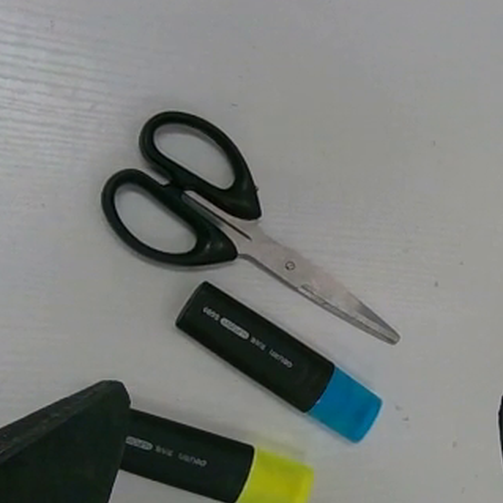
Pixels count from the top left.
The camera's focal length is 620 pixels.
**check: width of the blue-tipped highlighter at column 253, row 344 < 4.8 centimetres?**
yep

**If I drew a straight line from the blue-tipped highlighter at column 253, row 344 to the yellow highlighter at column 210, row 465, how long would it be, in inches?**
~2.2 inches

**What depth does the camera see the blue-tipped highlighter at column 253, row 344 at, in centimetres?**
~27.3 centimetres

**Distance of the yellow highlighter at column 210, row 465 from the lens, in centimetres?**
~26.5 centimetres

